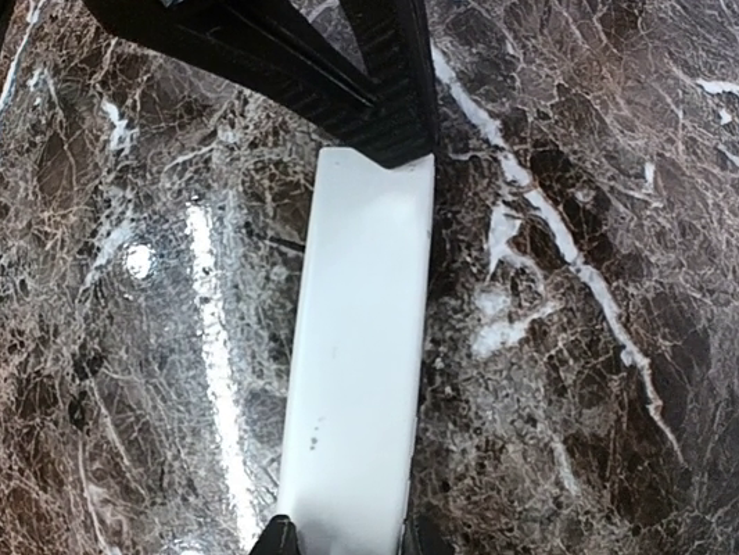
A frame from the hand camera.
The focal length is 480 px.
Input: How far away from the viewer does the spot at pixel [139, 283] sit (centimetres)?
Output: It's about 13.8 cm away.
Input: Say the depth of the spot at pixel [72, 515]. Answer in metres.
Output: Approximately 0.122 m.
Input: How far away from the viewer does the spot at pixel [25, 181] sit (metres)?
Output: I'd estimate 0.154 m.
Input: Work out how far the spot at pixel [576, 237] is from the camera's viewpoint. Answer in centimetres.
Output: Close to 12.9 cm.
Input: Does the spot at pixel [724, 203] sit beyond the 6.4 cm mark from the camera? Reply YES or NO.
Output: YES.
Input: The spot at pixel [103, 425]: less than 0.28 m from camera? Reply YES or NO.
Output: YES.
